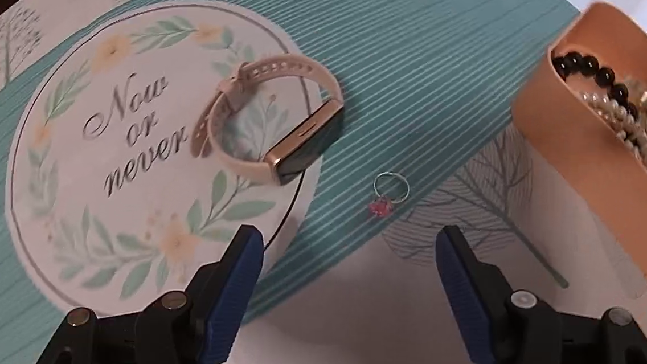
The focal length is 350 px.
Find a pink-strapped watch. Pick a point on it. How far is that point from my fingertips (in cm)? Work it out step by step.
Where the fingertips would meet: pixel (349, 227), depth ≈ 13.1 cm
Pink-strapped watch: pixel (304, 144), depth ≈ 14.4 cm
Ahead = object depth − fingertip depth = 14.4 − 13.1 = 1.3 cm
Right of the fingertips ≈ -1.9 cm
Down from the fingertips ≈ -3.2 cm
Total distance = √(ahead² + right² + down²) = √(1.3² + (-1.9)² + (-3.2)²) = 3.9 cm
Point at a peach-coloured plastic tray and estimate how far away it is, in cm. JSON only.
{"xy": [566, 121], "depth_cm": 14.9}
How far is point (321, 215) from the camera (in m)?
0.150
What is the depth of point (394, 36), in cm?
20.7
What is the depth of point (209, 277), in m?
0.085
